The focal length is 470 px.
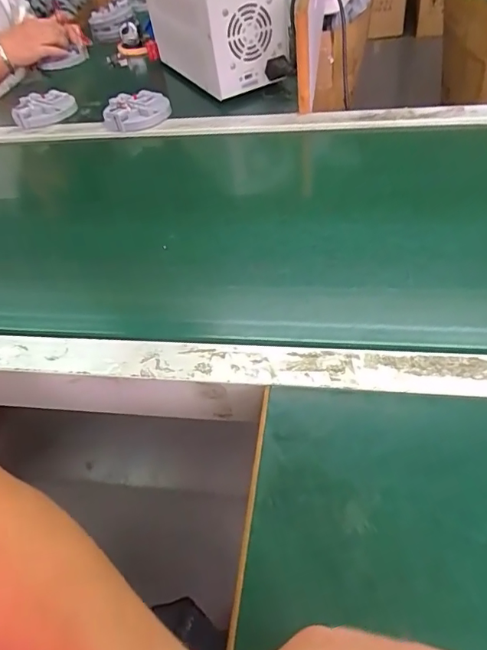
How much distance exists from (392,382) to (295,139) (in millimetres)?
479

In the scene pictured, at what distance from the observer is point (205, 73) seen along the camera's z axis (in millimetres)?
931

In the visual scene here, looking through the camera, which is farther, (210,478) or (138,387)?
(210,478)

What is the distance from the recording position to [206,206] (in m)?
0.878

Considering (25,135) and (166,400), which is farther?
(25,135)

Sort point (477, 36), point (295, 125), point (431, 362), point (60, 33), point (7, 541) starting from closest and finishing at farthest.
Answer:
point (7, 541)
point (431, 362)
point (295, 125)
point (60, 33)
point (477, 36)

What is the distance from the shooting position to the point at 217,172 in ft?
2.625

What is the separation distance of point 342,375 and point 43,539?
8.95 inches

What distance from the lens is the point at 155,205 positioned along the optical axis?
902 mm

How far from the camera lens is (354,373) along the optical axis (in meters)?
0.372

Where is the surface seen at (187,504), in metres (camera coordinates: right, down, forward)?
(-0.129, 0.411, 1.105)

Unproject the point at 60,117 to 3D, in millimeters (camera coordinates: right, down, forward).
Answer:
(-305, -346, 781)

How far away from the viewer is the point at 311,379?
37.2cm

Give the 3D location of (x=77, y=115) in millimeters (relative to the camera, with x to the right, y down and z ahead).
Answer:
(-279, -352, 790)

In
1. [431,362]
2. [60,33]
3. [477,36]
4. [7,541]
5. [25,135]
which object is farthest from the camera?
[477,36]

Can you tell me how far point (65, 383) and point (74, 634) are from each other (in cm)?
23.0

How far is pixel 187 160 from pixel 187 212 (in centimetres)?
14.0

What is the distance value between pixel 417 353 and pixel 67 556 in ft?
0.919

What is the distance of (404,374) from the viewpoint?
0.366m

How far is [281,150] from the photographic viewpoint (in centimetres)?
73.8

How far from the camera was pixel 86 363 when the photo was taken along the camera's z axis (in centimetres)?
41.1

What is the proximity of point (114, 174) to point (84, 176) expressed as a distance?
0.184 ft

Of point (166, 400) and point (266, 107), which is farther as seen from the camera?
point (266, 107)
